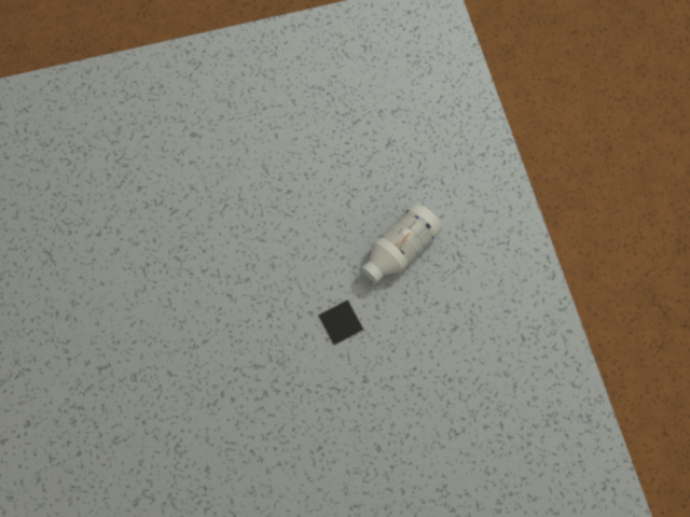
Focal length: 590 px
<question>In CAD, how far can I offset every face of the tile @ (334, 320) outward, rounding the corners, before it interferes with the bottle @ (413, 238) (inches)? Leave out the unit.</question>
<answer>1.7</answer>
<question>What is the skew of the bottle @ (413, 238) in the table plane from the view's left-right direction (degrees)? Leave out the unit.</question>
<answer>46</answer>
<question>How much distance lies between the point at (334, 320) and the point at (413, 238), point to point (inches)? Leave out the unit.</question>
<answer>6.4</answer>
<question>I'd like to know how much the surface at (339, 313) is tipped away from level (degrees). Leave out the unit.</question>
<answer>0</answer>
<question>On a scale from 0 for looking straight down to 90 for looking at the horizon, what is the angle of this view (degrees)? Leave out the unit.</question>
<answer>14</answer>
